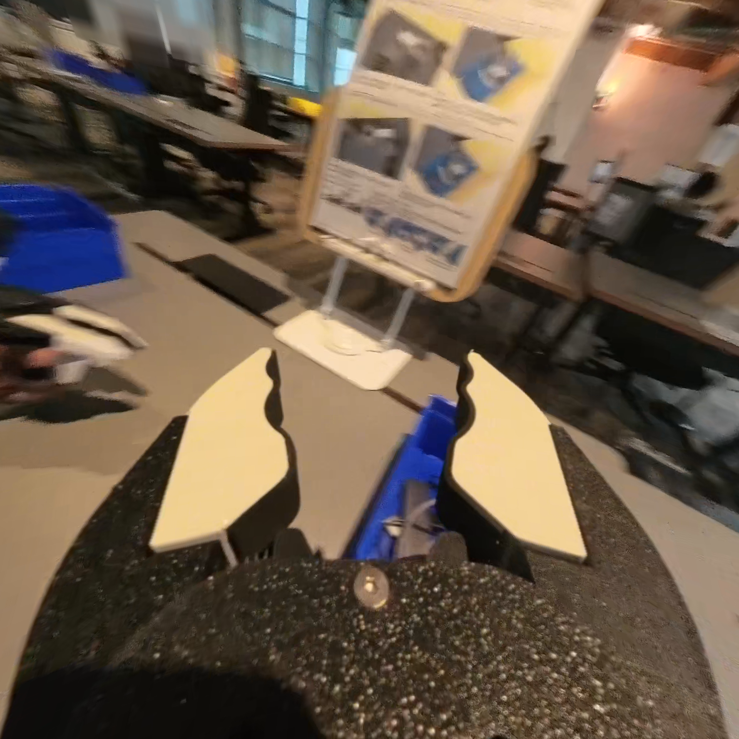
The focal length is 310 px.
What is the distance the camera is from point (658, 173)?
499.4 cm

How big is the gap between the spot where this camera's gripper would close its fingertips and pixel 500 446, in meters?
0.079

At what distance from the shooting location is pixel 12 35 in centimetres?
312.2

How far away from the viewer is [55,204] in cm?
60.6

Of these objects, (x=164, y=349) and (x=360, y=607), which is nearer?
(x=360, y=607)

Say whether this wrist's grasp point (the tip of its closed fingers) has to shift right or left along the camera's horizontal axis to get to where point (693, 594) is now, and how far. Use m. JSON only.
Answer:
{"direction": "right", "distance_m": 0.433}

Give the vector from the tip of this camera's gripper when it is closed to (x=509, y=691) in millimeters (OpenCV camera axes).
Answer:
(18, 51, -104)

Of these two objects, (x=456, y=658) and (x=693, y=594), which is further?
(x=693, y=594)

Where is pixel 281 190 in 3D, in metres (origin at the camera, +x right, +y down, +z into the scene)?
(-1.100, -2.247, 3.897)

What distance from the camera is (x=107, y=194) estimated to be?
2685mm

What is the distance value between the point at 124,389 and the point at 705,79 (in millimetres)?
7600

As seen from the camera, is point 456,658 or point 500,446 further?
point 500,446

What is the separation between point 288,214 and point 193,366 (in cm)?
336.8

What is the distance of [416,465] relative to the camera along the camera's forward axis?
43.3cm

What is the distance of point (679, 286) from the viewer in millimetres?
1680

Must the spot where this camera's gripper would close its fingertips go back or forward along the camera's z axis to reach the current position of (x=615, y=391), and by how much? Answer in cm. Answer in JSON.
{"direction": "forward", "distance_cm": 203.0}

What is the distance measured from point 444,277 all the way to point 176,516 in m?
0.488

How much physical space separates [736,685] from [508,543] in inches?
22.59

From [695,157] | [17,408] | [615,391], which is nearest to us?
[17,408]

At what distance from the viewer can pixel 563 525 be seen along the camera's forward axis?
61 millimetres

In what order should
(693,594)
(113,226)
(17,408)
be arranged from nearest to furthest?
(17,408), (693,594), (113,226)

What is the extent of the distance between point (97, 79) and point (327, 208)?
365.2 centimetres

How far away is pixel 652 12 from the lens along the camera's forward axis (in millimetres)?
4124

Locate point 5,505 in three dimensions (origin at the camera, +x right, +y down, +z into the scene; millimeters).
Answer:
(-349, 131, 298)

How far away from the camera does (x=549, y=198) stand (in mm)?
3141

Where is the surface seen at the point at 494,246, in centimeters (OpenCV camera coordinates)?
(18.1, -17.8, 44.9)
